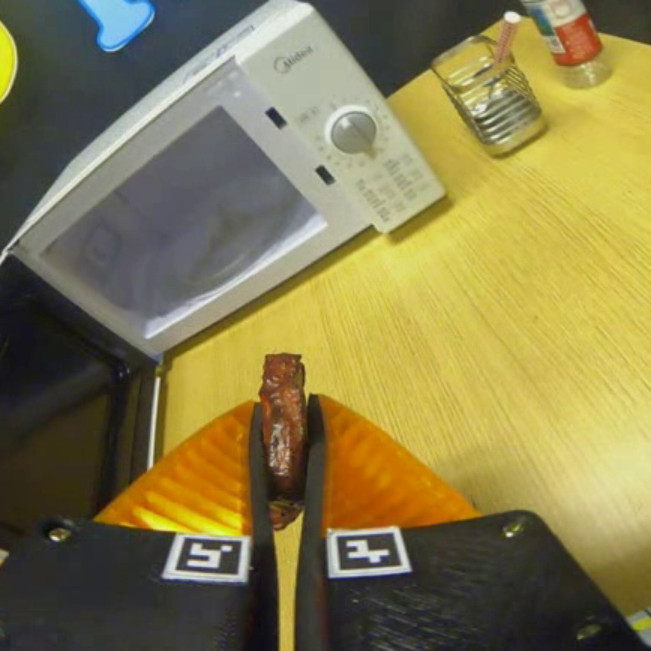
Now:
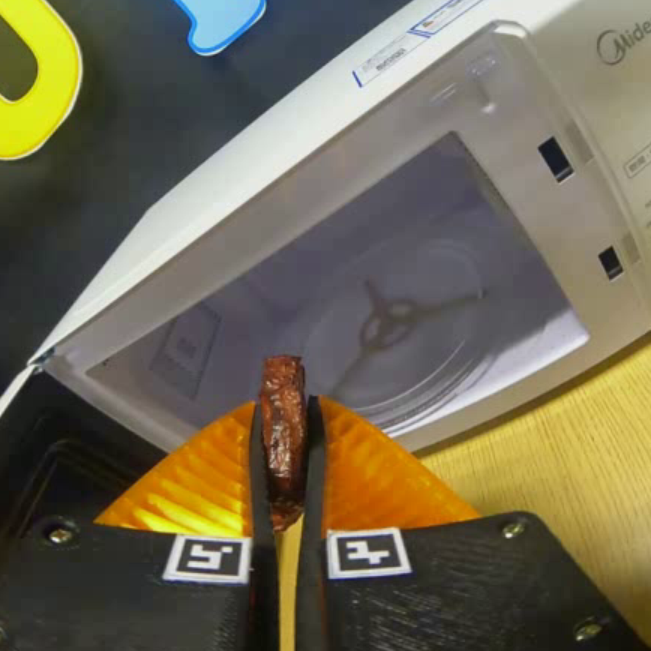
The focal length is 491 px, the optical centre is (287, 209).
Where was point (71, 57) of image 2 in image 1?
[8, 52]
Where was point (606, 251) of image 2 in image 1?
[319, 168]
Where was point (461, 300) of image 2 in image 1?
[268, 211]
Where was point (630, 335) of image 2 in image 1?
[358, 226]
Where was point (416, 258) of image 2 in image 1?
[247, 189]
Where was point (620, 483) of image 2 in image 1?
[352, 306]
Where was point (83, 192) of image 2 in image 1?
[16, 157]
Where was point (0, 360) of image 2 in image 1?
out of view
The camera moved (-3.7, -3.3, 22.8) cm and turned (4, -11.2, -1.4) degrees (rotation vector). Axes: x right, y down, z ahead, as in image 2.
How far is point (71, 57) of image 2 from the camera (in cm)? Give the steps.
Match in image 1: (8, 52)
Lens distortion: too large to triangulate
Depth ≈ 60.2 cm
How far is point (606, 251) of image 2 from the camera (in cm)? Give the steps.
Match in image 1: (319, 168)
Lens distortion: too large to triangulate
Depth ≈ 19.0 cm
